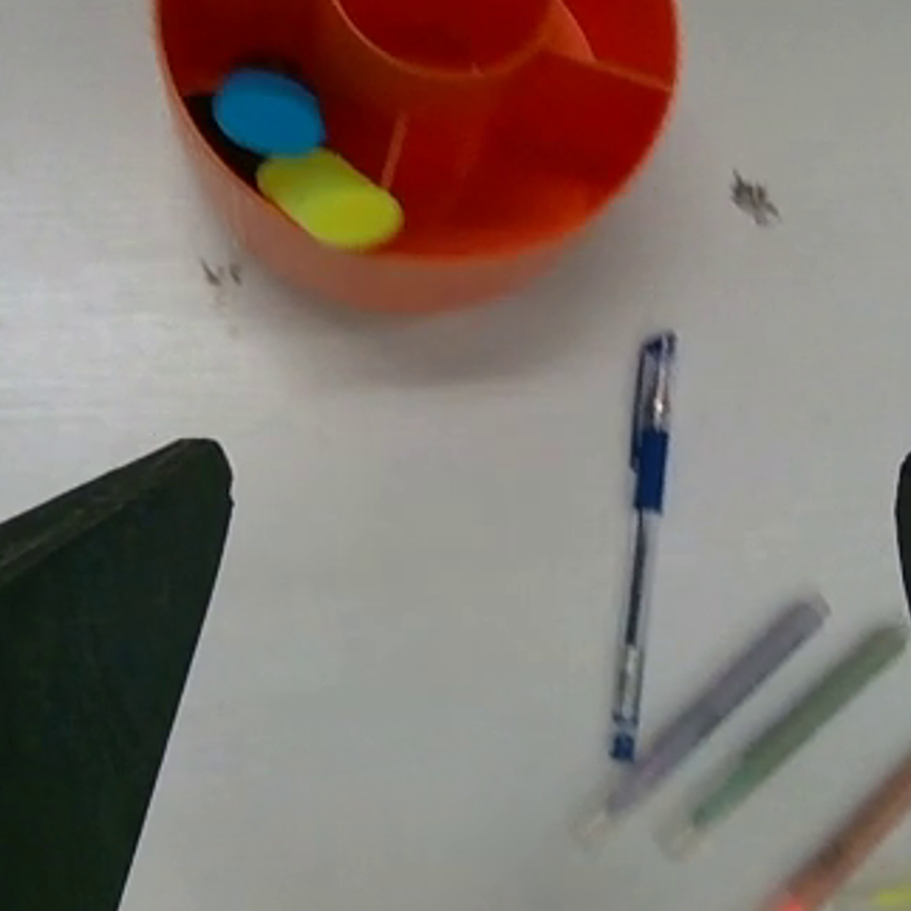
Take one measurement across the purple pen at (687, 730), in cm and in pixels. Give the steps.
True size ≈ 11.7 cm
Endpoints: (582, 836), (820, 598)
Apparent size = √((820 − 582)² + (836 − 598)²) = 337 px
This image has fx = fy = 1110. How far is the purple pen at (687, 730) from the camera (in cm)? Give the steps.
Depth = focal length × true size / apparent size = 1110 × 11.7 / 337 = 38.5 cm
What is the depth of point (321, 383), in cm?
37.5
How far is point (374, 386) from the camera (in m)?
0.38
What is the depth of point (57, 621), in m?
0.10
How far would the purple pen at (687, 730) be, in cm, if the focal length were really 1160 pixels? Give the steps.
Depth = focal length × true size / apparent size = 1160 × 11.7 / 337 = 40.3 cm
